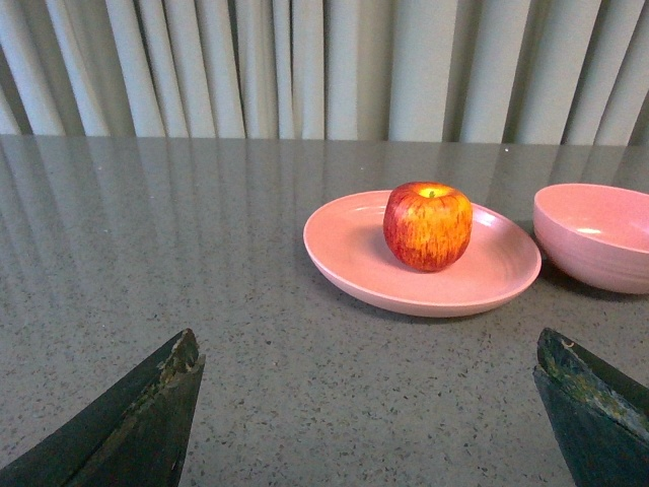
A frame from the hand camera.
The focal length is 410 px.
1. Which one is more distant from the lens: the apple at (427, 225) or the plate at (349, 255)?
plate
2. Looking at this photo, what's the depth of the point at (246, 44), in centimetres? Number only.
63.3
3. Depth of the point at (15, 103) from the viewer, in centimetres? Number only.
70.2
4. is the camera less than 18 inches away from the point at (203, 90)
No
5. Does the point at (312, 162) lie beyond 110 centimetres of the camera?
No
